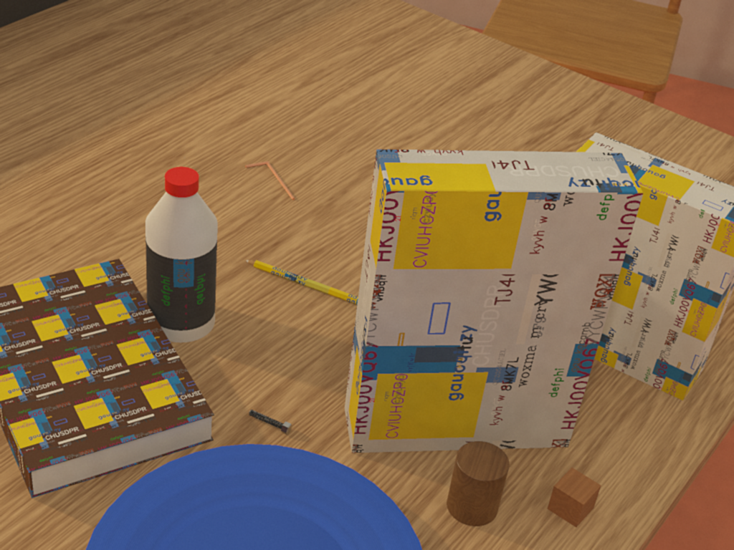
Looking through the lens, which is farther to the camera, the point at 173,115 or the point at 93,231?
the point at 173,115

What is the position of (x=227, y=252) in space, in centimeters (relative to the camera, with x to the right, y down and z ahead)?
(-14.6, -2.4, 125.1)

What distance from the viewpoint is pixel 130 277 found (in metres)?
1.15

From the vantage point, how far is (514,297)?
95.4cm

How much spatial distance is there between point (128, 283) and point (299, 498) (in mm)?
294

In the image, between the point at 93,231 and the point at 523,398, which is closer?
the point at 523,398

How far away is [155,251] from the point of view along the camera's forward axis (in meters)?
1.07

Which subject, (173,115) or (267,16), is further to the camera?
(267,16)

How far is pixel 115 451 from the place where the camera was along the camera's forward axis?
991mm

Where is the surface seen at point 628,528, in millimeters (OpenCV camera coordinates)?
(222, 215, 1009)

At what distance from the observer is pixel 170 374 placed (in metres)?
1.05

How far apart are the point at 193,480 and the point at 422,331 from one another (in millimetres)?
226

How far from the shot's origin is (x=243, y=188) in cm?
134.5

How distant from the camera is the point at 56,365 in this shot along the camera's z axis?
104.9 centimetres

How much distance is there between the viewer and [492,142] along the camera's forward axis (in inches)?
58.10

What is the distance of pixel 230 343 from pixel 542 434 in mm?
307

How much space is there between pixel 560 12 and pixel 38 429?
2199mm
